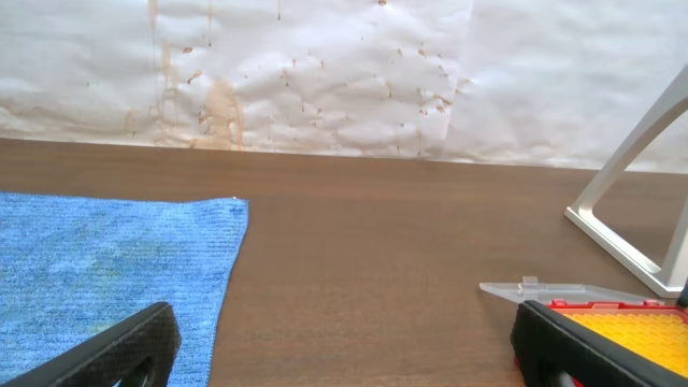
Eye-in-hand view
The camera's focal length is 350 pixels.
So how far away from us is point (147, 245) in this picture?
365 mm
point (420, 215) or point (622, 362) nearer to camera
Point (622, 362)
Please determine whether point (335, 91) is closer to the camera than point (201, 242). Yes or no?
No
I'd like to know the distance between point (201, 242) and point (420, 215).
280 mm
Give the depth of point (401, 206) relative to the camera.
491 mm
